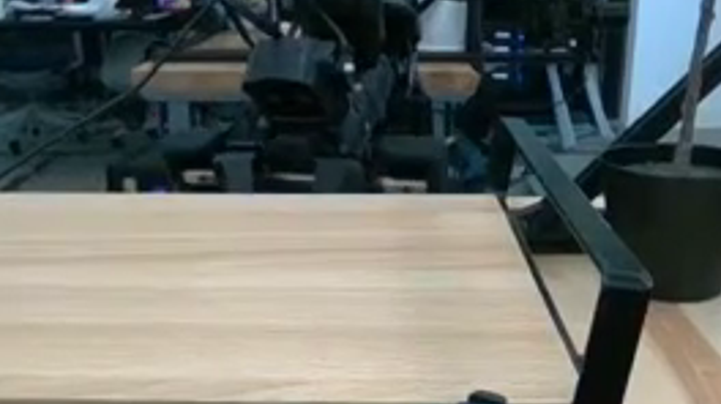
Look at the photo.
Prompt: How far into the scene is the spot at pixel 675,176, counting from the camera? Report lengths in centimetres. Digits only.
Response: 61.0

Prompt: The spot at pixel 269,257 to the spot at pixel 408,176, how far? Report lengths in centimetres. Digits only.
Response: 27.0

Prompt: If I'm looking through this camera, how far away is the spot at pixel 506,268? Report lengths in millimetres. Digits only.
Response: 275

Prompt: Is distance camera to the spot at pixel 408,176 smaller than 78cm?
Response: yes

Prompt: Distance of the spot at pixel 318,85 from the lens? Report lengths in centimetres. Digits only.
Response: 54.2

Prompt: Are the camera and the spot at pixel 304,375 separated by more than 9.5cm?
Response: yes

